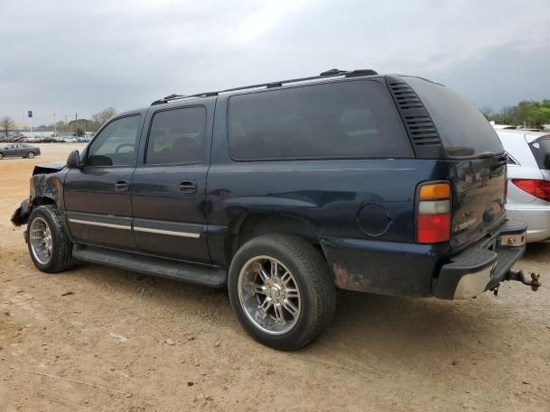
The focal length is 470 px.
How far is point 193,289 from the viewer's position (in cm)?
461

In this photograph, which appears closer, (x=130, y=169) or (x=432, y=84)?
(x=432, y=84)

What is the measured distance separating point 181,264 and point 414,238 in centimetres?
210

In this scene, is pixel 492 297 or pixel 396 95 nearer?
pixel 396 95

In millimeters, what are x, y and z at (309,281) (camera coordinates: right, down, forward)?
(224, 496, 3055)

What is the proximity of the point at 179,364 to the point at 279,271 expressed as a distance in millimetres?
924

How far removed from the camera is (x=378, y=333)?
3.59 m

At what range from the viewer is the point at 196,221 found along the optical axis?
372 cm

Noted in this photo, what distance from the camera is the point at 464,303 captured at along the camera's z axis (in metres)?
4.15

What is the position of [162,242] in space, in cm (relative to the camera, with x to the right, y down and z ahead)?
(-97, 32, 400)

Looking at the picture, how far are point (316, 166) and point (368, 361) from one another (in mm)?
1362

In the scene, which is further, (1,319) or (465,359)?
(1,319)

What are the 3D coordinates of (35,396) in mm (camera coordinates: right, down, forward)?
(-1414, 1126, 2764)

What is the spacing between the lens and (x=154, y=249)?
13.5 ft

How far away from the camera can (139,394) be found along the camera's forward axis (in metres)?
2.79

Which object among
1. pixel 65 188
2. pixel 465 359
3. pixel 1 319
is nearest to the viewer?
pixel 465 359

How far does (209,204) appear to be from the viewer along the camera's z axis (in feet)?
11.8

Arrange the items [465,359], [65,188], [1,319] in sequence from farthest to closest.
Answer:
[65,188] → [1,319] → [465,359]

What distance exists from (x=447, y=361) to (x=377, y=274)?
0.86 meters

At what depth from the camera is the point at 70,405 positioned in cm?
268

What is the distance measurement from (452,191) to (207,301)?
2.47 metres

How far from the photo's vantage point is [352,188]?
2.88m

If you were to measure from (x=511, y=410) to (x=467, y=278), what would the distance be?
755 millimetres
